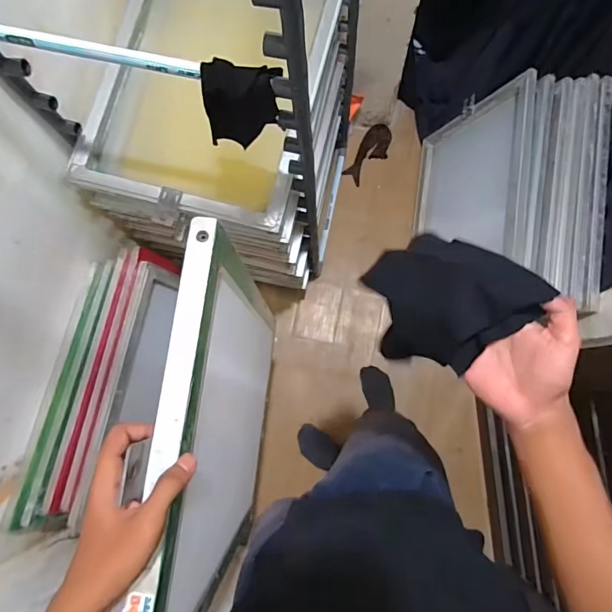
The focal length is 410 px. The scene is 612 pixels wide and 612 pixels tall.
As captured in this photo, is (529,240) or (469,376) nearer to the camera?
(469,376)

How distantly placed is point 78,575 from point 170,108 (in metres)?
0.934

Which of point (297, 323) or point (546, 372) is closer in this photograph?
point (546, 372)

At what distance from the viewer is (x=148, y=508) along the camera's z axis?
12.87 inches

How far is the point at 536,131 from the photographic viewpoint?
44.37 inches

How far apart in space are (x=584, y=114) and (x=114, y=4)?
1.221m

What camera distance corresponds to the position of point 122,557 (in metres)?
0.312

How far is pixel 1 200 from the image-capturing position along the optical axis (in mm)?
783

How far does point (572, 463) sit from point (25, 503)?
1.152 metres

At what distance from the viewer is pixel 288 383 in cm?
145.3

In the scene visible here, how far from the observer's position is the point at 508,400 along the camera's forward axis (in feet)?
1.261

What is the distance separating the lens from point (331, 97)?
117.5 cm

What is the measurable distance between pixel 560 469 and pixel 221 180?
35.47 inches

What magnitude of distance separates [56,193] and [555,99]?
51.03 inches

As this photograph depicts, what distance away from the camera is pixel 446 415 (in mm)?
1398

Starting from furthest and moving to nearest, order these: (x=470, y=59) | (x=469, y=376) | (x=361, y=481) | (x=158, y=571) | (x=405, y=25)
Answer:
(x=470, y=59) → (x=405, y=25) → (x=361, y=481) → (x=469, y=376) → (x=158, y=571)

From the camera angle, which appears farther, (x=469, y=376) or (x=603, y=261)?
(x=603, y=261)

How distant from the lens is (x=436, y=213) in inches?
55.89

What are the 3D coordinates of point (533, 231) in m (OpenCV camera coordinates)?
(0.601, -0.197, 1.077)

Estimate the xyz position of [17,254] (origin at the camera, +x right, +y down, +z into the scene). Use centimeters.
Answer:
(-58.4, -10.3, 85.0)

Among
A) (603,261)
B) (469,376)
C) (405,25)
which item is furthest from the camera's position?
(405,25)

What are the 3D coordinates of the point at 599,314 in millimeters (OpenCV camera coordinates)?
(735, 21, 1016)

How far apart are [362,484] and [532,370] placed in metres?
0.305
